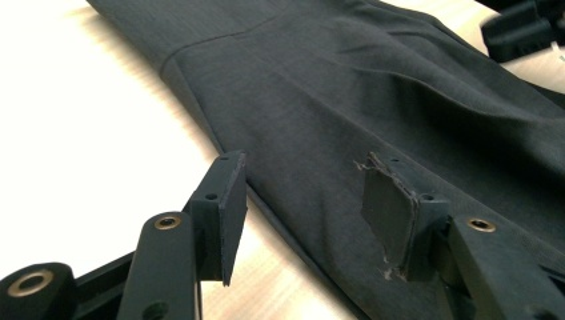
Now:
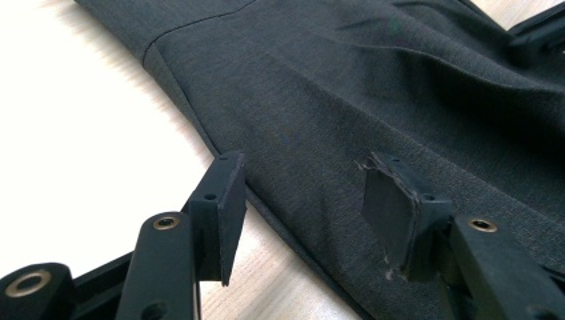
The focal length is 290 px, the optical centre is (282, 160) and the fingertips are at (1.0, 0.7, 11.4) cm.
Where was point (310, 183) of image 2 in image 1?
[310, 189]
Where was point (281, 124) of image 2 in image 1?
[286, 135]
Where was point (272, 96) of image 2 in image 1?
[279, 110]
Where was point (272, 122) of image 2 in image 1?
[278, 133]
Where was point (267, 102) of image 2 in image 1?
[274, 115]
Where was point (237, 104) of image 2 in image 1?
[247, 116]
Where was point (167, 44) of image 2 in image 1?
[184, 58]
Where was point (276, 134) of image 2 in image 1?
[281, 143]
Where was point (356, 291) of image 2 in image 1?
[350, 288]
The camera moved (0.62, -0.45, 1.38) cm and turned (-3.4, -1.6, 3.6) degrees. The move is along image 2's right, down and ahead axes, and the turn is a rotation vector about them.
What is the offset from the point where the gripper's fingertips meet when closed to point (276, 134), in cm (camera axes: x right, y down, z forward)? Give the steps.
Same point in image 1: (281, 143)
Lens distortion: small, but the point shifts too little to triangulate reliably
Estimated depth ≈ 17.3 cm
Right of the camera = (x - centre x) * depth / focal length = (276 - 282) * 17.3 / 290 = -0.4 cm
Down from the camera = (y - centre y) * depth / focal length = (134 - 160) * 17.3 / 290 = -1.6 cm
From the fingertips = (right, down, depth) - fingertips = (-0.4, -1.6, 17.3) - (1.0, 0.7, 11.4) = (-1.4, -2.3, 5.9) cm
If I closed now, would that point be between the fingertips? no
